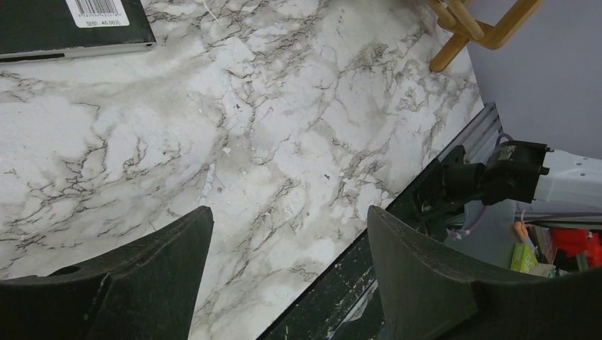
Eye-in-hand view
### What distance lies between the black book near x=51, y=28 and the tips of the gripper?
I estimate 20.5 cm.

